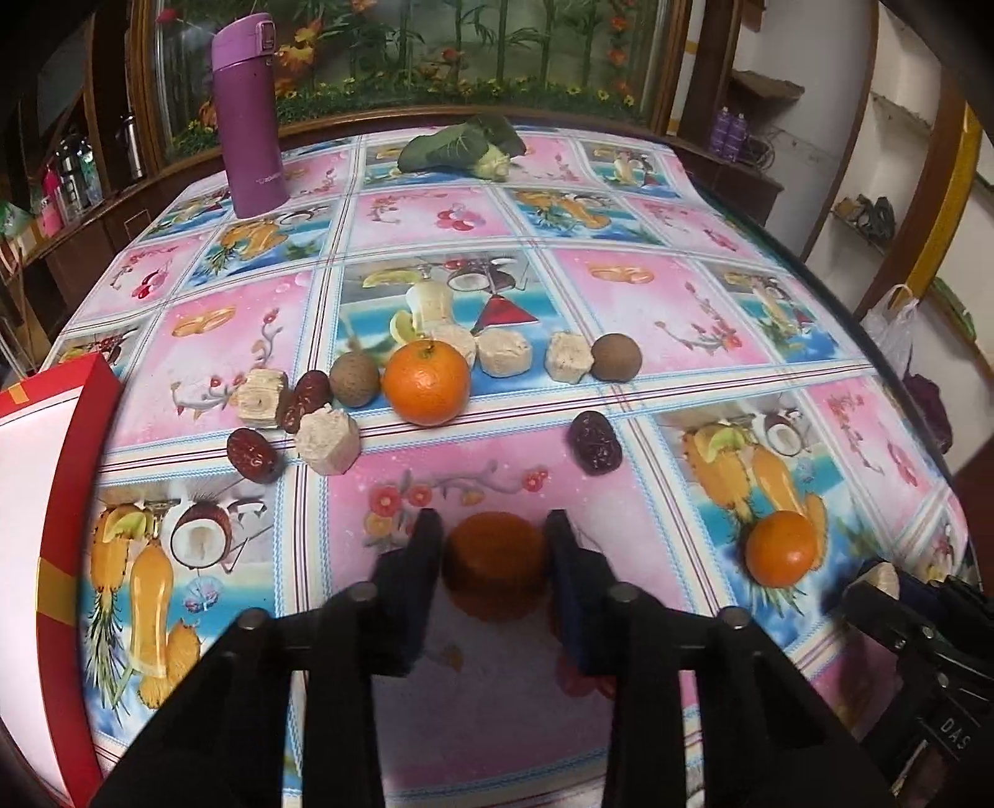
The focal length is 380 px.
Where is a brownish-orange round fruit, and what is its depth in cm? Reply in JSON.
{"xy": [426, 380], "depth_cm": 13.8}
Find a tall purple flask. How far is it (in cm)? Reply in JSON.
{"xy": [250, 166], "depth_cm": 25.5}
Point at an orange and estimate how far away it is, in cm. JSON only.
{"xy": [495, 559], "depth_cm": 10.4}
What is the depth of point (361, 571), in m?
0.118
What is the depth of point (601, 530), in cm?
13.4
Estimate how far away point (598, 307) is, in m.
0.218
